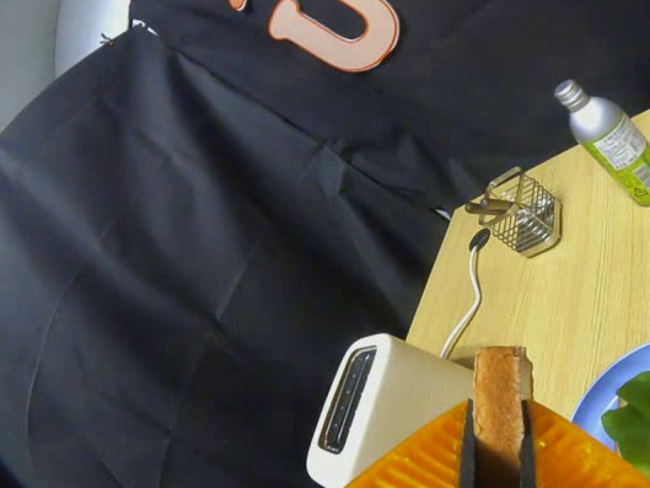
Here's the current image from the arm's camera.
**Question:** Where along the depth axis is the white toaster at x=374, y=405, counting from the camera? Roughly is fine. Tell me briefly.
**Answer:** 0.37 metres from the camera.

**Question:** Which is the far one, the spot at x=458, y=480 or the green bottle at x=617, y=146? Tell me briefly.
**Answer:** The green bottle at x=617, y=146 is further away.

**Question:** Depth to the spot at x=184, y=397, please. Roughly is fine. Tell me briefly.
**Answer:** The depth is 0.90 metres.

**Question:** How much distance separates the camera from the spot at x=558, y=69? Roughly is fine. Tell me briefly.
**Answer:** Around 0.56 metres.

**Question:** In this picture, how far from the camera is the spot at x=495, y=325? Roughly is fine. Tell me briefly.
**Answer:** About 0.52 metres from the camera.

